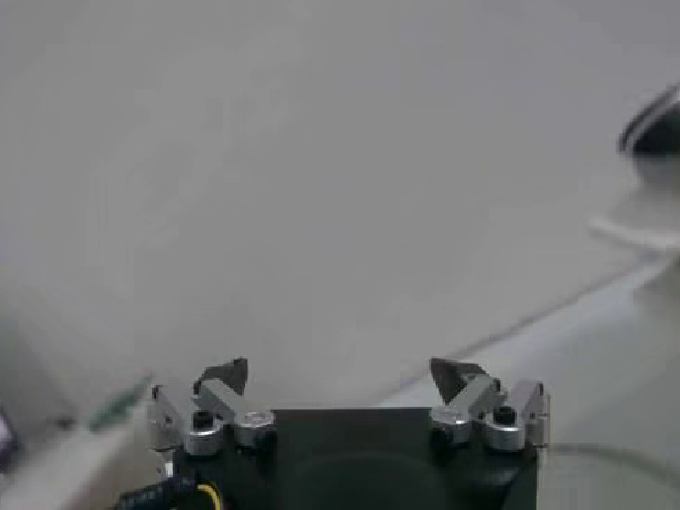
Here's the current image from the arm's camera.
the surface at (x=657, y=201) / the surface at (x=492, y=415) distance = 7.4 inches
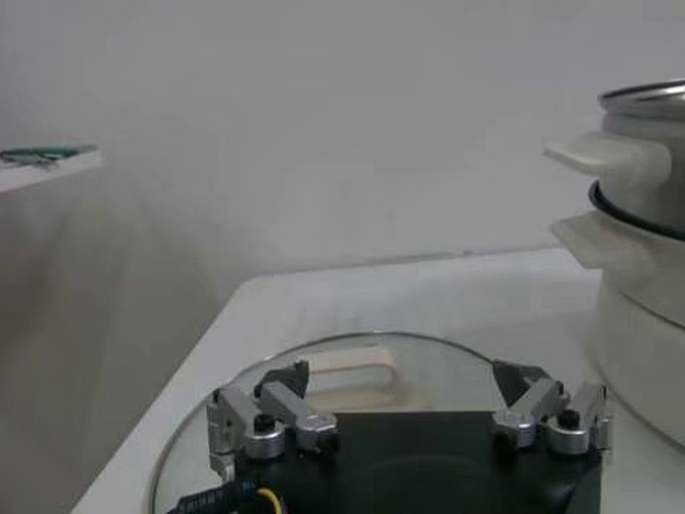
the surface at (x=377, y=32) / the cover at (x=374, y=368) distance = 16.9 inches
